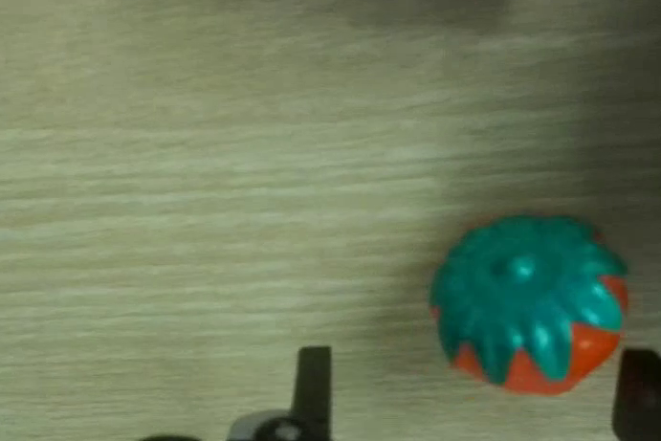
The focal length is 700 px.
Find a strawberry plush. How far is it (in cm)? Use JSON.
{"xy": [530, 303], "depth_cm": 16.5}
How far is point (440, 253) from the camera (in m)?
0.196
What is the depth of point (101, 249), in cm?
20.9
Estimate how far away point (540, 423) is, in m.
0.218
